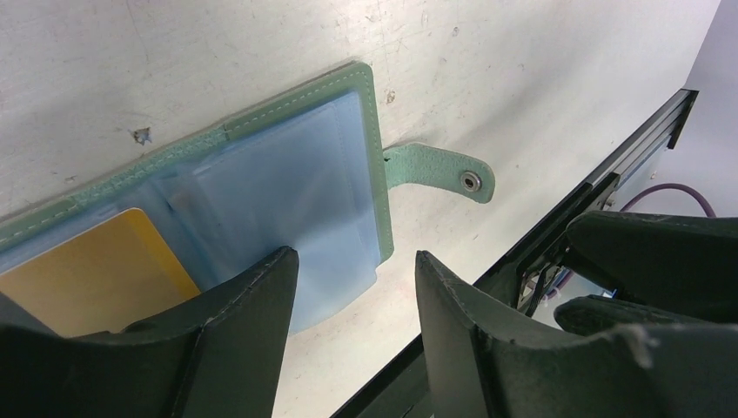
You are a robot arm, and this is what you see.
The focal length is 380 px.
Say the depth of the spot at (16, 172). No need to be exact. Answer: 0.09 meters
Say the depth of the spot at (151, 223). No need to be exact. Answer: 0.11 meters
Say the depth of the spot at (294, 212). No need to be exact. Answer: 0.14 meters
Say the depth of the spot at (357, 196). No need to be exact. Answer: 0.16 meters
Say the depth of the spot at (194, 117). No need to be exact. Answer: 0.11 meters
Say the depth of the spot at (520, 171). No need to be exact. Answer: 0.27 meters
